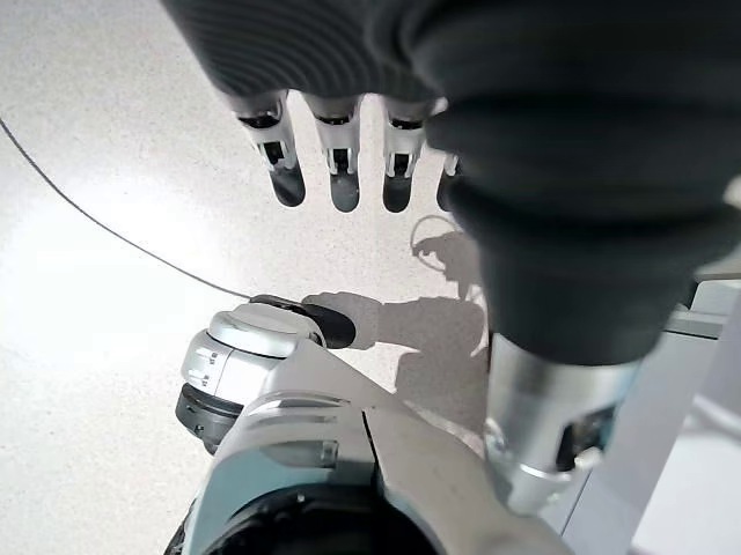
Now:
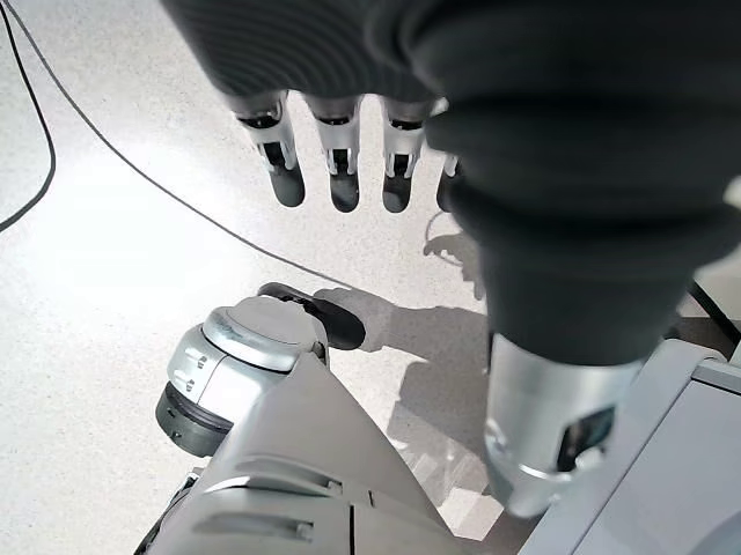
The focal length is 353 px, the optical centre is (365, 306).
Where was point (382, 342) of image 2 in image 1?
[373, 338]
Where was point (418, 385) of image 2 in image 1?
[412, 374]
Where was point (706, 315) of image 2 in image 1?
hidden
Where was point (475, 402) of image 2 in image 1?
[467, 383]
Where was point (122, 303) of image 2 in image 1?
[115, 331]
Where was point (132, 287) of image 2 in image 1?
[123, 314]
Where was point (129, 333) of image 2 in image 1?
[125, 359]
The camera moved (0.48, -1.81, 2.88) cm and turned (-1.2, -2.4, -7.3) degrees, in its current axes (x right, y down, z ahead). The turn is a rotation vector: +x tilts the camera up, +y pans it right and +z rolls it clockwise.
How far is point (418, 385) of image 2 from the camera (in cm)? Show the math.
In image 1: (412, 374)
Lens distortion: small
Corrected for the turn = (412, 374) rotated by (1.2, 2.4, 7.3) degrees = (418, 373)
Parallax in y = 373 - 385 = -12 px
Pixels from centre = 373 - 306 = 67 px
Depth = (focal length × move down - pixels from centre × move ahead) / parallax = (353 × (-1.81) - 67 × 2.88) / (-12) = (-638.93 - 192.96) / (-12) = -831.89 / (-12) = 69.3 cm
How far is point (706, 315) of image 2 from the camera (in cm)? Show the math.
In image 1: hidden, so can't triangulate
Estimated depth ≈ 76.7 cm
